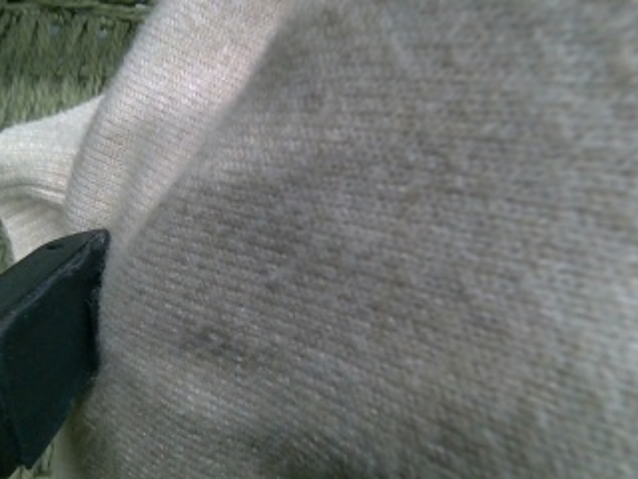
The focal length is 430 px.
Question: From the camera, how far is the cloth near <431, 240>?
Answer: Maybe 61 mm.

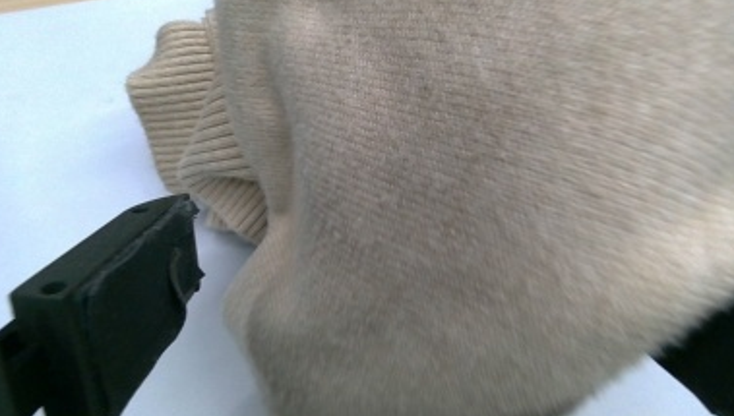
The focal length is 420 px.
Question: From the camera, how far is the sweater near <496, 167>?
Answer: Maybe 62 mm.

